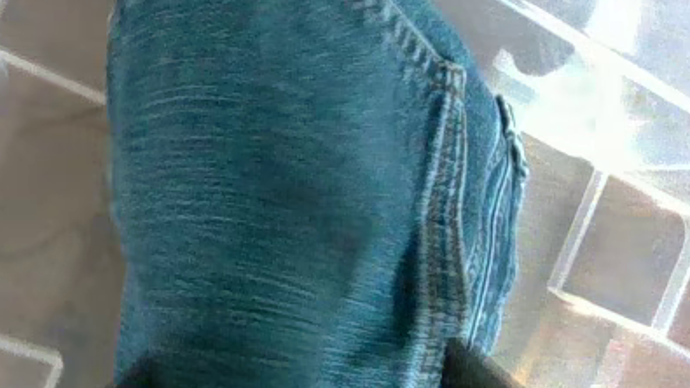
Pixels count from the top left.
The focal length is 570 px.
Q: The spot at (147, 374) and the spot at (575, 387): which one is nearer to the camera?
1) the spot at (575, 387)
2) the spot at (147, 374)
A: 2) the spot at (147, 374)
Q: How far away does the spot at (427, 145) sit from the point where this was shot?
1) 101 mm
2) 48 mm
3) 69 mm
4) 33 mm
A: 1) 101 mm
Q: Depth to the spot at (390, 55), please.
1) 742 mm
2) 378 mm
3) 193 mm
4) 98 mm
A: 4) 98 mm
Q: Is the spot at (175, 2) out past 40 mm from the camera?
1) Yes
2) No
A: 1) Yes
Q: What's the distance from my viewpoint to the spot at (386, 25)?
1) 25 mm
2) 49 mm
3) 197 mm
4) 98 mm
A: 4) 98 mm
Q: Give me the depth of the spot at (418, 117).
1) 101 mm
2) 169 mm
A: 1) 101 mm
